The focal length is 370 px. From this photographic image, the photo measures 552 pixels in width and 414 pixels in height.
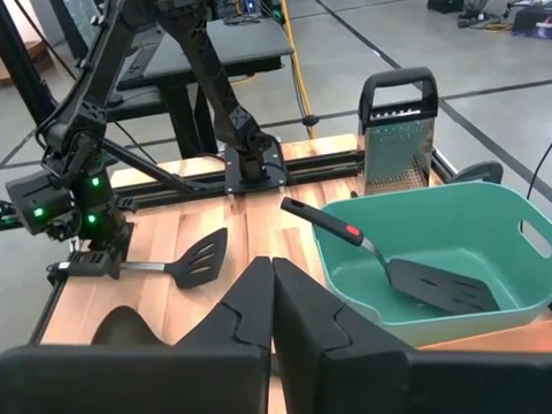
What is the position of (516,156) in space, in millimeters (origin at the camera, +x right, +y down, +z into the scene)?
(1411, -294, 2325)

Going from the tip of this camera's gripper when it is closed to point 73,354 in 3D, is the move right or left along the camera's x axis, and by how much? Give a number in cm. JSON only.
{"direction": "left", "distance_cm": 1.8}

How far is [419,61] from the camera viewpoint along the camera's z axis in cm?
375.6

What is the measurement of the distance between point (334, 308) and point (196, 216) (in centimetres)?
69.7

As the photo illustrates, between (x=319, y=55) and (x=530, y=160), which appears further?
(x=319, y=55)

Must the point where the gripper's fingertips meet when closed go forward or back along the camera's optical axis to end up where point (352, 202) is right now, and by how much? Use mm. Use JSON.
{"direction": "forward", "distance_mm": 433}

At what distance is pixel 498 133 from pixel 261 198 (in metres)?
2.338

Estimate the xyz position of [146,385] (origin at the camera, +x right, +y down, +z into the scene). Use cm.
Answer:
(-1.2, 1.6, 3.3)

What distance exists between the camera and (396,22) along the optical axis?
4.983 meters

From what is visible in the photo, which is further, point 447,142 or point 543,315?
point 447,142

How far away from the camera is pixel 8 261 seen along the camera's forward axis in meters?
2.014

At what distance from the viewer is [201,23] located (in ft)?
1.781

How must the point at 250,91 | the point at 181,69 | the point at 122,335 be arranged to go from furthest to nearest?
the point at 250,91 > the point at 181,69 > the point at 122,335

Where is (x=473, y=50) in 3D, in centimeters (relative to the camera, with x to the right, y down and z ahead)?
(190.7, -152.8, 380.8)

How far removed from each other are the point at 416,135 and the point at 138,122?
125.67 inches

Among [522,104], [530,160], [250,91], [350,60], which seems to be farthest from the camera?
[350,60]

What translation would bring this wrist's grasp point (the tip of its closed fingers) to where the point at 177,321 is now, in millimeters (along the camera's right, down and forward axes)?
(-149, 154, 441)

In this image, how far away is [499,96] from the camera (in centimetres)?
296.8

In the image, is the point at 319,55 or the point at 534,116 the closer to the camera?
the point at 534,116

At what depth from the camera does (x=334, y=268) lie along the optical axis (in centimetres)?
58.8

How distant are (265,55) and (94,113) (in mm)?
733

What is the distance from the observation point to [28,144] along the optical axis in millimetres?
3330

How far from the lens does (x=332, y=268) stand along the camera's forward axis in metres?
0.587

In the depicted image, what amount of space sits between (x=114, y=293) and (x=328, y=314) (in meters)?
0.618

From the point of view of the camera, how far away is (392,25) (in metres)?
4.877

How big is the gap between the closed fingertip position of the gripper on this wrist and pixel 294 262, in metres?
0.521

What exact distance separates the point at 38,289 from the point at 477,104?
10.403 ft
